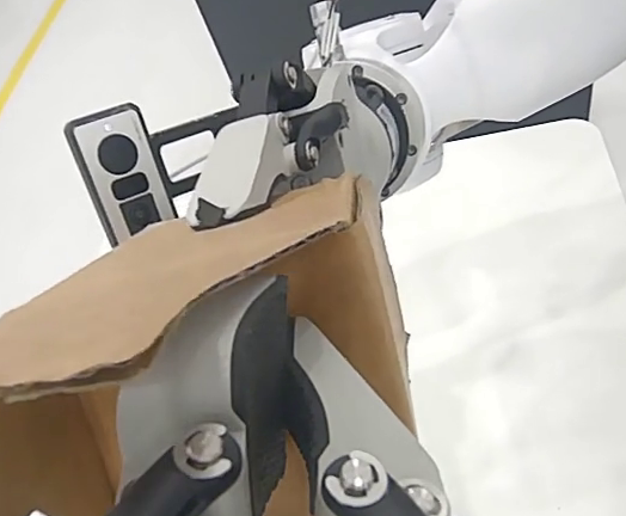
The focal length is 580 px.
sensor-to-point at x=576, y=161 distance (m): 0.601
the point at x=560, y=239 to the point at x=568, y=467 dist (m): 0.219
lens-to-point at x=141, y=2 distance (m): 2.766
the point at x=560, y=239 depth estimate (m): 0.549
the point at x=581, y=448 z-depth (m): 0.427
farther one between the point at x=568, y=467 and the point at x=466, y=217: point at x=466, y=217
